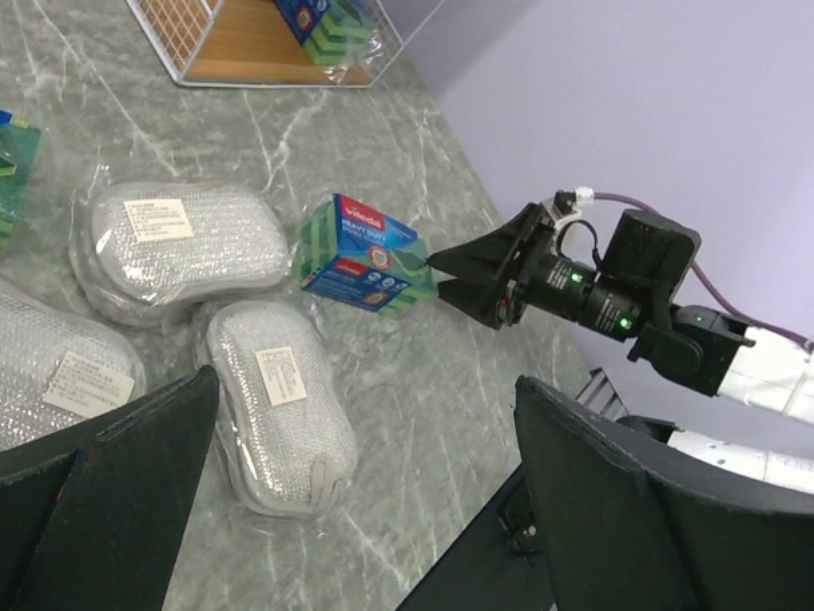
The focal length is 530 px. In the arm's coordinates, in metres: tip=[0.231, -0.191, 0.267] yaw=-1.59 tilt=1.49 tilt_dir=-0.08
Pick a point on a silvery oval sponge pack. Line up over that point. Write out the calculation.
Silvery oval sponge pack: at (286, 441)
Spot straight below the gripper: (109, 531)
Offset right in the picture ≈ 0.082 m
Offset up in the picture ≈ 0.062 m
Picture right, in the arm's axes = (cos(yaw), sin(yaw)) = (cos(-1.59), sin(-1.59)) = (-0.019, -1.000)
Picture up, in the arm's axes = (-sin(yaw), cos(yaw)) = (1.000, -0.019)
Move = offset right * picture right + offset up * picture up = 0.082 * (-0.019, -1.000) + 0.062 * (1.000, -0.019) = (0.060, -0.083) m
Target = tip + move = (0.231, -0.191) + (0.060, -0.083) = (0.291, -0.274) m
Length of the move = sqrt(0.060^2 + (-0.083)^2) = 0.102 m
Lined up before the move (within 0.02 m)? 0.102 >= 0.02, so no
